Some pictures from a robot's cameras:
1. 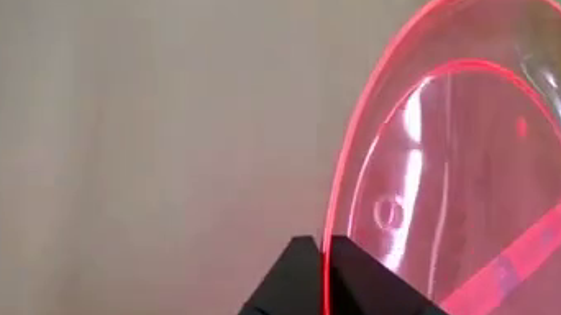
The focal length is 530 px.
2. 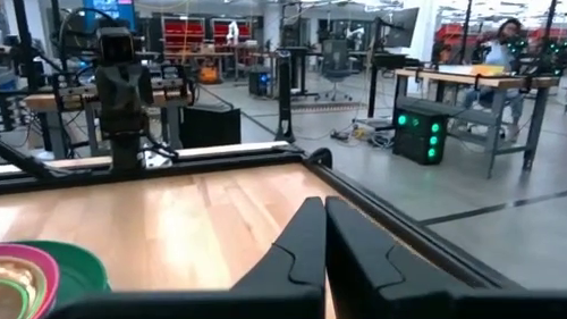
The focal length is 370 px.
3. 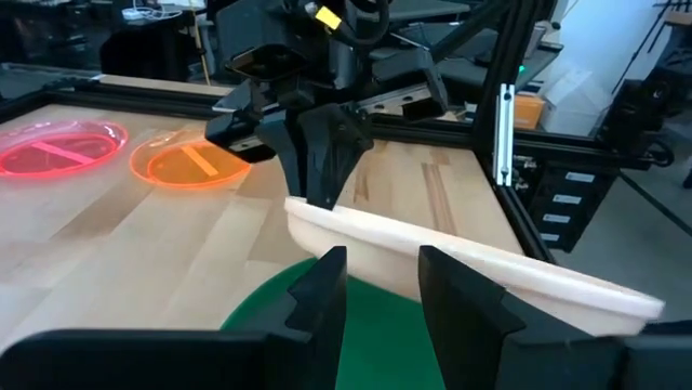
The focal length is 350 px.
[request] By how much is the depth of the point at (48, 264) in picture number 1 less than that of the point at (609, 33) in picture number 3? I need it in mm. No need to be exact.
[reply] 2670
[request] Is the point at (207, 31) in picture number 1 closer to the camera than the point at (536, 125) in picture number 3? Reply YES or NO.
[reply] YES
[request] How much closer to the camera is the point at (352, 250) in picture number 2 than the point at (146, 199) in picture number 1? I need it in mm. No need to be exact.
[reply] 104
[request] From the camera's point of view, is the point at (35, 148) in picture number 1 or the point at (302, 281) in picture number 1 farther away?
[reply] point at (35, 148) in picture number 1
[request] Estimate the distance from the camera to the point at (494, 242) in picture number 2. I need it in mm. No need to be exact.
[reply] 2281
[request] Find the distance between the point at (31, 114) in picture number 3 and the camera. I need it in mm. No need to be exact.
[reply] 538
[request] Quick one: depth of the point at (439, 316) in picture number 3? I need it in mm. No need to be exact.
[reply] 86
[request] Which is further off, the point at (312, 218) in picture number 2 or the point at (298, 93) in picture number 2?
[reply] point at (298, 93) in picture number 2
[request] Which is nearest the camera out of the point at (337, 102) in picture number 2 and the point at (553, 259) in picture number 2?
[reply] point at (553, 259) in picture number 2
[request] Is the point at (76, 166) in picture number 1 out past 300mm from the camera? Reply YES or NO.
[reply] NO
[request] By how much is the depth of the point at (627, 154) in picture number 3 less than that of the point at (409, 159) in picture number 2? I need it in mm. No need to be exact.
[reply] 3219
